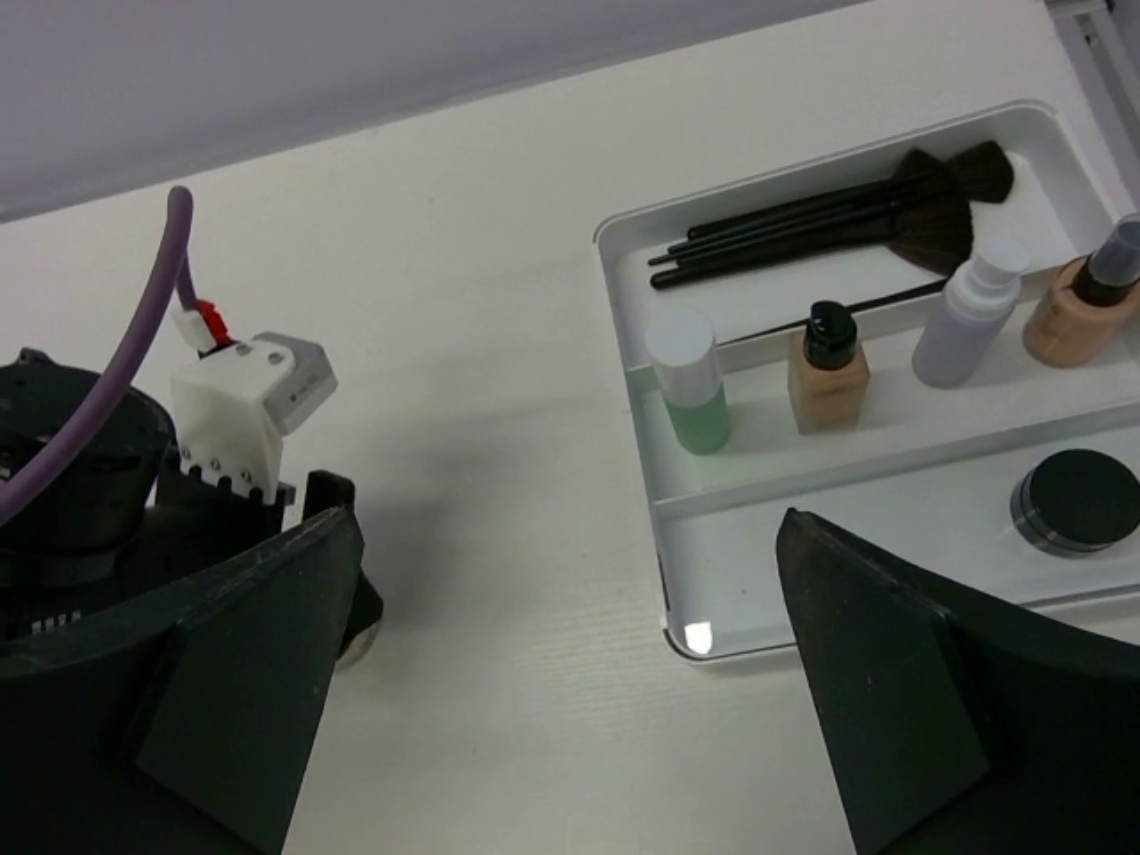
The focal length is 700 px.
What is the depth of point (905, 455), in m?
0.363
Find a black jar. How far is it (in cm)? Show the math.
Position in the image: (1078, 504)
Endpoints: (1074, 449), (1074, 556)
Size in the image = 556 - 449 = 107 px
Actual size: about 4.9 cm
Depth = focal length * actual size / size in the image = 700 * 4.9 / 107 = 32.1 cm
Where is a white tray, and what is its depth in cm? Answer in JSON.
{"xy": [891, 533], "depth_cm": 35.6}
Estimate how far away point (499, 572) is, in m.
0.406
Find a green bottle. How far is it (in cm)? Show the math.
Position in the image: (690, 403)
Endpoints: (657, 383), (720, 371)
Size in the image = sqrt((720 - 657)^2 + (383 - 371)^2) = 64 px
Actual size: about 2.8 cm
Depth = focal length * actual size / size in the image = 700 * 2.8 / 64 = 30.6 cm
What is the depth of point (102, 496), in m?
0.228
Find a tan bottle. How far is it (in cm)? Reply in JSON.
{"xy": [827, 376], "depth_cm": 32.7}
